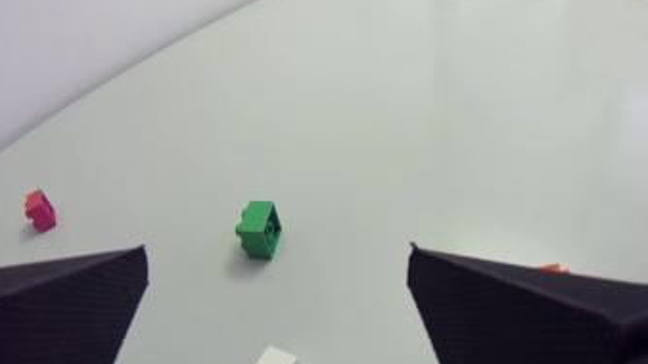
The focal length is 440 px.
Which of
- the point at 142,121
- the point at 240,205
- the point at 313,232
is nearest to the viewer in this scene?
the point at 313,232

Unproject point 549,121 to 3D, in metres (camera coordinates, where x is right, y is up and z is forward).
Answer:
(0.225, 0.055, 0.389)

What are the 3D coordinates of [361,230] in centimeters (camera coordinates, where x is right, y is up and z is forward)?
(2.8, -3.7, 32.8)

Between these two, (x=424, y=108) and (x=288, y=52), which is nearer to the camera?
(x=424, y=108)

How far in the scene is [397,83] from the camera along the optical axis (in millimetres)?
481

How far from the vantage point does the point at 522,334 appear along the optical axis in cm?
6.7

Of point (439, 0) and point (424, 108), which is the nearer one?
point (424, 108)

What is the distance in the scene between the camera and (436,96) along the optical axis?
44.9cm

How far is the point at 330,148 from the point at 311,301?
0.550ft

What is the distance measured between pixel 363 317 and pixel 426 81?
0.30 metres

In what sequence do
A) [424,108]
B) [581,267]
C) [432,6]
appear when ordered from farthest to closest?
[432,6]
[424,108]
[581,267]

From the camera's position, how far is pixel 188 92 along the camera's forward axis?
21.50 inches

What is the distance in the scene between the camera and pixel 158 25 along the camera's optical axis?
69.2 centimetres

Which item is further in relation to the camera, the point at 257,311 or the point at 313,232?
the point at 313,232

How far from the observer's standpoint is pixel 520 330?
6.8 cm

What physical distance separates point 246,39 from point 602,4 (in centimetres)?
61.2

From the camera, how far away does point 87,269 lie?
0.08 meters

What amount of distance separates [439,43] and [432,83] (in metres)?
0.11

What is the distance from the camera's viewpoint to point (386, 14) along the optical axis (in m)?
0.65

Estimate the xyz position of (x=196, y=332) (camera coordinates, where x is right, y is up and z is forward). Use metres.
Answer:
(-0.085, -0.104, 0.278)

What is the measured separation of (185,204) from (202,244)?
0.06 metres

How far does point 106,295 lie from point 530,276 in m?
0.09

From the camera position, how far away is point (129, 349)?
0.27 metres
